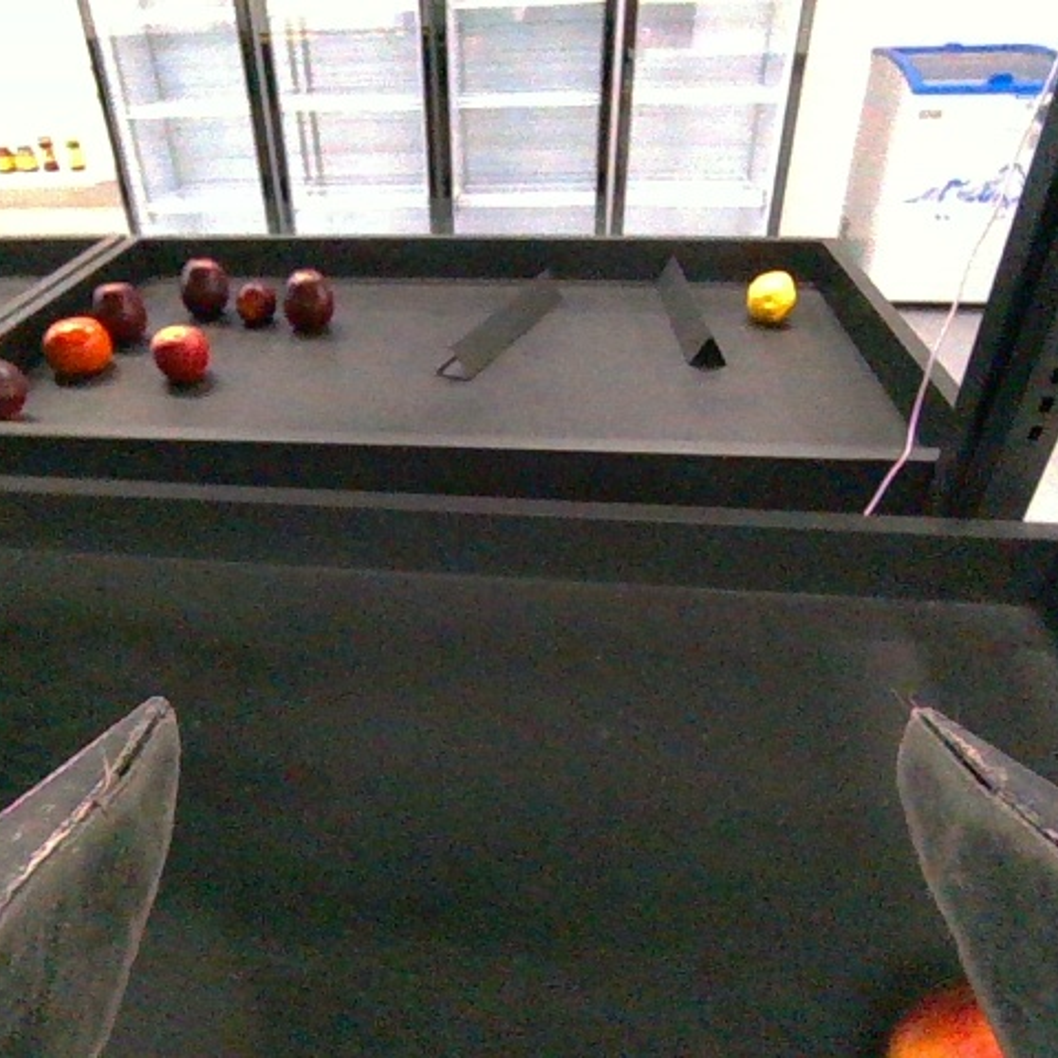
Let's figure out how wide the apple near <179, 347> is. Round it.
roughly 0.07 metres
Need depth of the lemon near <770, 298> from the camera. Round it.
roughly 1.25 metres
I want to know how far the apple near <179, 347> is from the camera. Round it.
roughly 1.13 metres
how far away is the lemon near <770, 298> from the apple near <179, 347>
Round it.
roughly 0.82 metres
